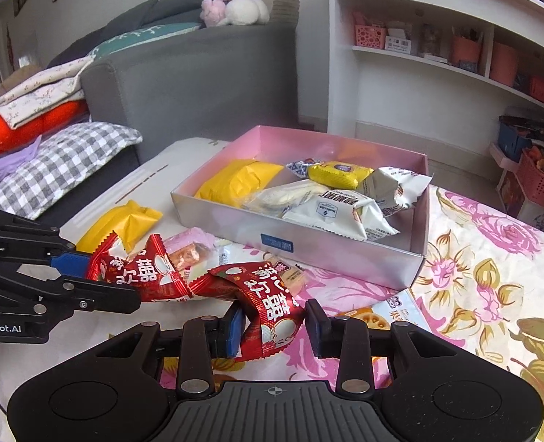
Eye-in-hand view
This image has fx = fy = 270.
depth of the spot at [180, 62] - 52.2 cm
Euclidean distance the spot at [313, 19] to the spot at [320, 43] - 11.1 cm
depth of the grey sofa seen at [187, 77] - 55.6 cm
